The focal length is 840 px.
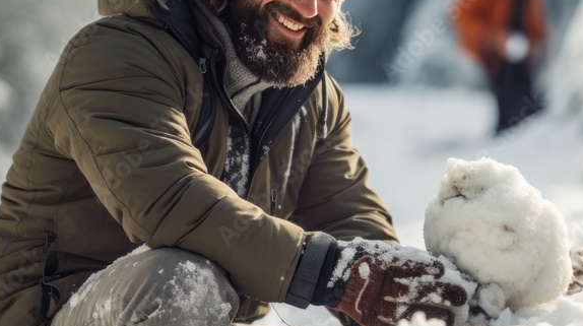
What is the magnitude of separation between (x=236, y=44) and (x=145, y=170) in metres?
0.79

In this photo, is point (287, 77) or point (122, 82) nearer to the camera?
point (122, 82)

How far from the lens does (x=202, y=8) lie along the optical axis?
9.21 feet

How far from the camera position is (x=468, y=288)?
243 cm

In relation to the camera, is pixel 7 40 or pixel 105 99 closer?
pixel 105 99

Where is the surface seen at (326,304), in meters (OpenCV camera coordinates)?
(0.10, 0.40, 2.40)

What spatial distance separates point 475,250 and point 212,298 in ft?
2.59

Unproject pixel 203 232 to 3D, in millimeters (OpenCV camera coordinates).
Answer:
(-234, 185, 2286)

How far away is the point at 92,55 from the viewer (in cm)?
251

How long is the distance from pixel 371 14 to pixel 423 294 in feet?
68.7

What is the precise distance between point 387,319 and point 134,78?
3.28 ft

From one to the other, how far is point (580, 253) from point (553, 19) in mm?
13499

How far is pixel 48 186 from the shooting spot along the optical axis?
106 inches

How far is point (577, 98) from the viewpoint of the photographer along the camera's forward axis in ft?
33.7

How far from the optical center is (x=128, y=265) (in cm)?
235

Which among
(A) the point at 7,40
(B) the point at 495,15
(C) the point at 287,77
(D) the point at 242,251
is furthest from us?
(A) the point at 7,40

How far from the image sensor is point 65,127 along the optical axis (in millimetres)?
2522

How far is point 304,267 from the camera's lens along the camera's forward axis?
233cm

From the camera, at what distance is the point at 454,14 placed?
13.3 meters

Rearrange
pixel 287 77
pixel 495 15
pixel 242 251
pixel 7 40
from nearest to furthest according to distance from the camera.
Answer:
pixel 242 251, pixel 287 77, pixel 495 15, pixel 7 40

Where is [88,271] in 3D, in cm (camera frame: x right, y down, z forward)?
(-62, 33, 267)

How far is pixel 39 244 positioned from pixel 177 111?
2.07 feet

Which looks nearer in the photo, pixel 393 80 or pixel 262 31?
pixel 262 31
